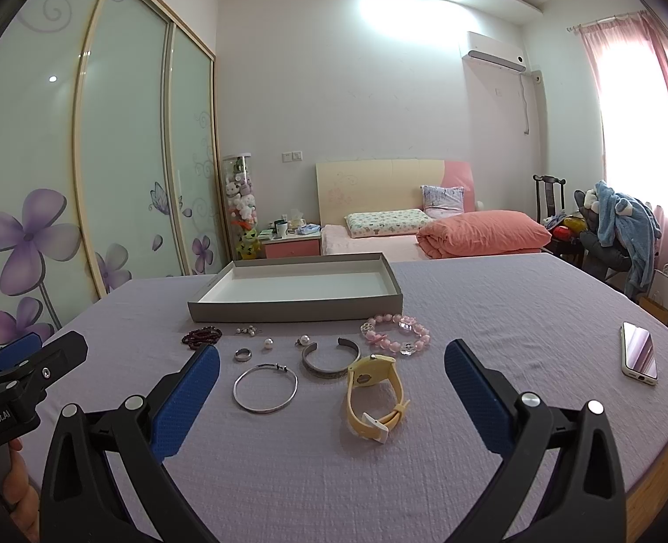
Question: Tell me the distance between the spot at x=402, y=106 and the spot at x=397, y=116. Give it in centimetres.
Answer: approximately 11.7 centimetres

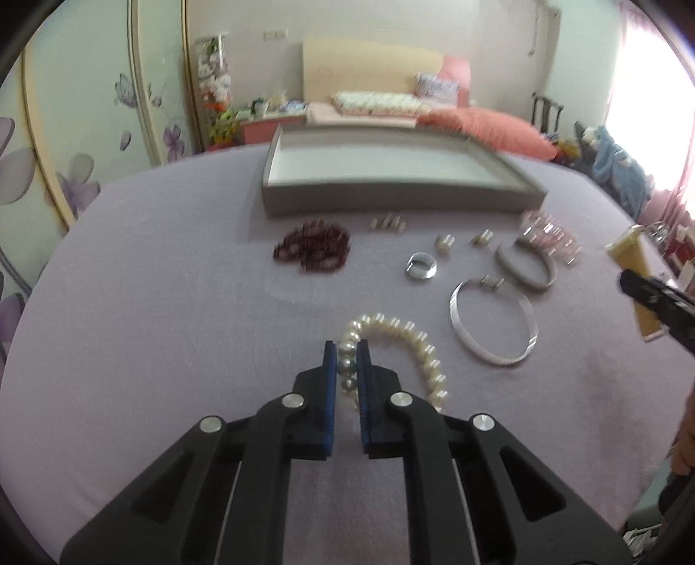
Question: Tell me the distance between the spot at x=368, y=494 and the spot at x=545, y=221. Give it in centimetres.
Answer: approximately 34.3 centimetres

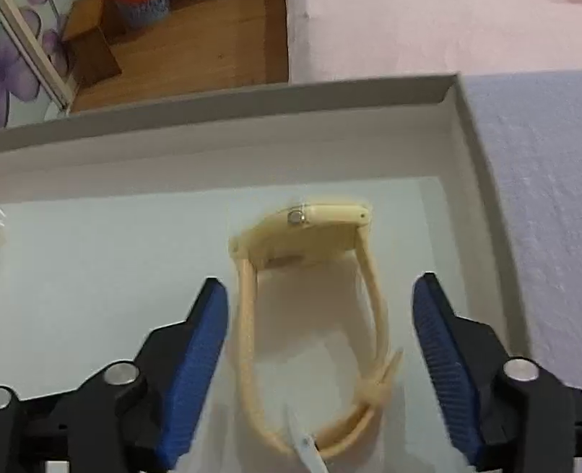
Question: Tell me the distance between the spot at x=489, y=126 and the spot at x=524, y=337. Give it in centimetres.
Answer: approximately 11.0 centimetres

